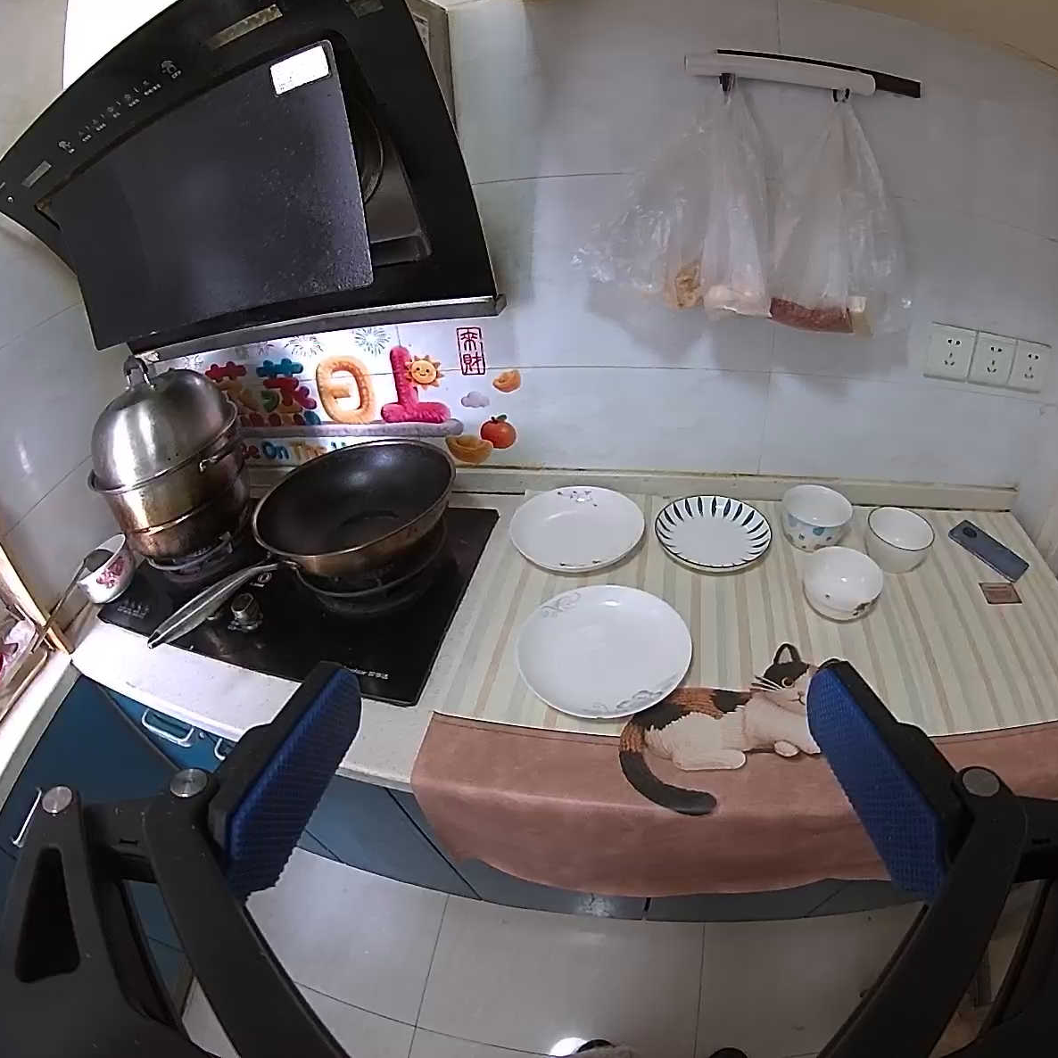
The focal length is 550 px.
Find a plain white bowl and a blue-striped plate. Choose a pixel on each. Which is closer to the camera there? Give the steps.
Plain white bowl: pixel (899, 537), depth ≈ 75.1 cm
Blue-striped plate: pixel (714, 530), depth ≈ 83.9 cm
Compare the depths: 75.1 < 83.9
Closer: plain white bowl
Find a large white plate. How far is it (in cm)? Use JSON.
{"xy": [605, 650], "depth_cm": 65.6}
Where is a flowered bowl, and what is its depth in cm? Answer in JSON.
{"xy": [843, 582], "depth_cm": 68.9}
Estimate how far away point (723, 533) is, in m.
0.83
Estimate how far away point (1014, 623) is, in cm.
60.9
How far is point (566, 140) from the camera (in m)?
0.62
